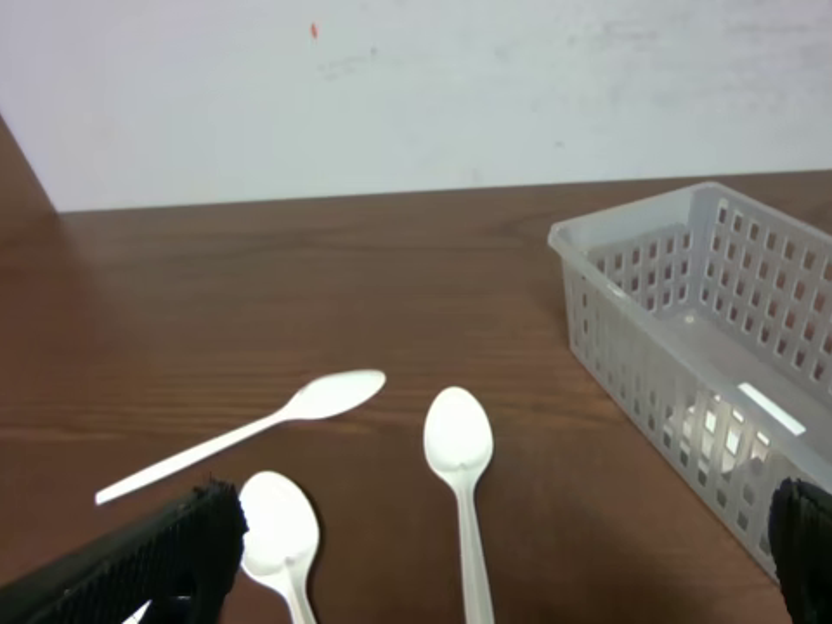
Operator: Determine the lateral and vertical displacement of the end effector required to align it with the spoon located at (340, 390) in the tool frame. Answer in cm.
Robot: 10.2 cm to the left / 13.1 cm down
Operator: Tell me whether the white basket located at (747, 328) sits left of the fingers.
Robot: nope
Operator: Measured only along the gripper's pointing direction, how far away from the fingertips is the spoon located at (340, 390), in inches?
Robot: 9.1 in
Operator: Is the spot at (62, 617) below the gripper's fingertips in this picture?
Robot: yep
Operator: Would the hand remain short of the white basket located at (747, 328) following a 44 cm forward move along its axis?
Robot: nope
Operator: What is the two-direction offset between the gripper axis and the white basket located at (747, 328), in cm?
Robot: 16.3 cm to the right / 10.0 cm down
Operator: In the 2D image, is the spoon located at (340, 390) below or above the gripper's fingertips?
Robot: above
